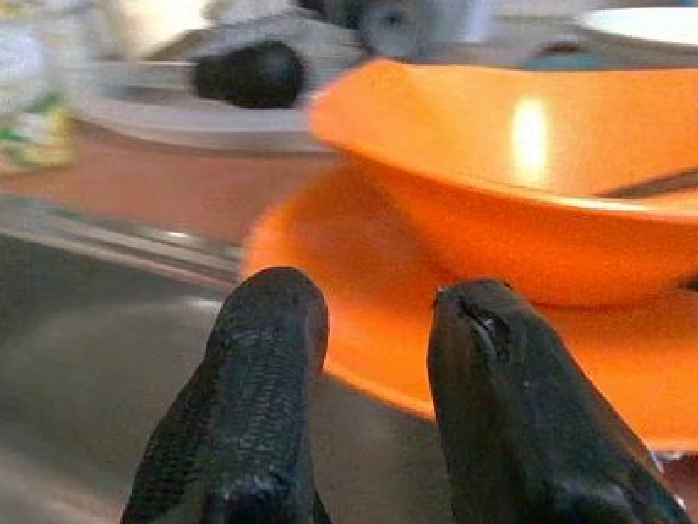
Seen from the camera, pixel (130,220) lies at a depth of 13.4 in.
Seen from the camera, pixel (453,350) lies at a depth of 3.6 in.
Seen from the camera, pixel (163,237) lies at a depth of 12.3 in.
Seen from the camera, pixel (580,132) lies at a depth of 12.2 in.
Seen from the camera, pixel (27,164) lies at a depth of 15.8 in.
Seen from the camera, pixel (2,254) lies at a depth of 12.8 in.
